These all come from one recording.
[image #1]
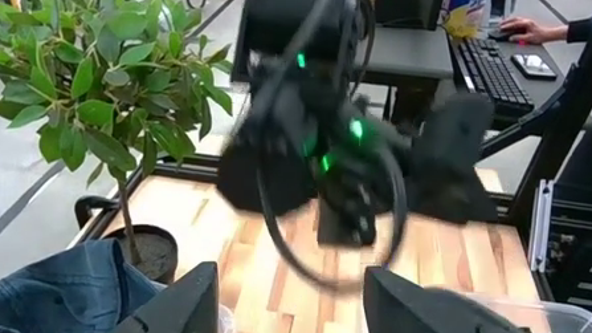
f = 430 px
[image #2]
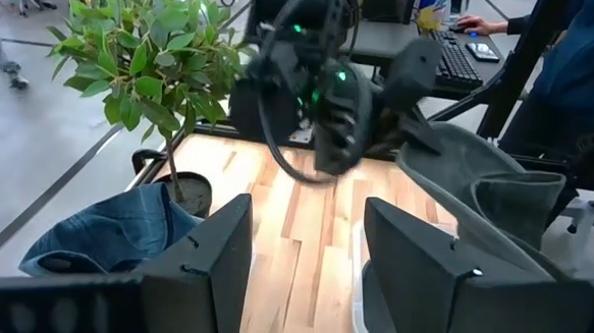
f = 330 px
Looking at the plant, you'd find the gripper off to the right in this shot.
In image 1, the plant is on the left.
